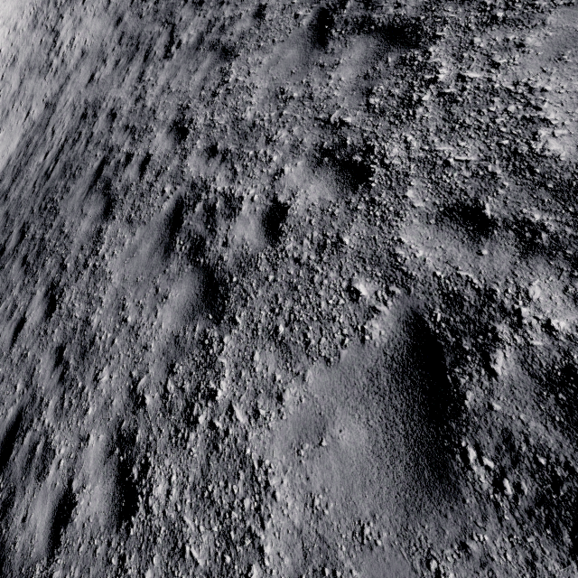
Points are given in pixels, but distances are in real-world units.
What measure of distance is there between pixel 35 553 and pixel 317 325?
402 centimetres

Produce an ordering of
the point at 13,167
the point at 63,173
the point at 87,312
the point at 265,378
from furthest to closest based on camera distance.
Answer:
1. the point at 13,167
2. the point at 63,173
3. the point at 87,312
4. the point at 265,378

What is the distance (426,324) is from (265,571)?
2.15 meters

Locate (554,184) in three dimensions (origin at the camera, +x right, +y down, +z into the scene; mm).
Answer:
(2022, -796, 2205)

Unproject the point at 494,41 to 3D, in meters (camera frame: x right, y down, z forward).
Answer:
(2.15, -2.58, 3.02)

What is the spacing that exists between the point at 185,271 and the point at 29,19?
23620 mm

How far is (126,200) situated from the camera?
18.6 ft

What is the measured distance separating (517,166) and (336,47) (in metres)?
3.51

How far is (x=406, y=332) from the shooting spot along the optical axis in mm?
2273

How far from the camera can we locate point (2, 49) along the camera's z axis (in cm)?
1656

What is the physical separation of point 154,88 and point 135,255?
548cm

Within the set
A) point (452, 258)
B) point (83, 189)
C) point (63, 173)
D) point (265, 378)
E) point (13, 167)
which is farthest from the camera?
point (13, 167)

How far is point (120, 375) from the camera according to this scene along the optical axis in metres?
3.71

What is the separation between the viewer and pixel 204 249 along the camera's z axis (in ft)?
12.9

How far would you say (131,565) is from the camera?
2.58m

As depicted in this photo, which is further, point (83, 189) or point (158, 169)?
point (83, 189)

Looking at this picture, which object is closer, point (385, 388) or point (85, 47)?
point (385, 388)

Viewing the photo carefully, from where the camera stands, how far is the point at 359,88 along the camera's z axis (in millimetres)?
3732

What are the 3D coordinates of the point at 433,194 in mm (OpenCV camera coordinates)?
(1317, -863, 2643)

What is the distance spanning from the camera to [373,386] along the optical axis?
223cm

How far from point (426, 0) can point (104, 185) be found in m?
6.75

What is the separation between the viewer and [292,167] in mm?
3740

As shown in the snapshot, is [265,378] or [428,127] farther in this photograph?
[428,127]
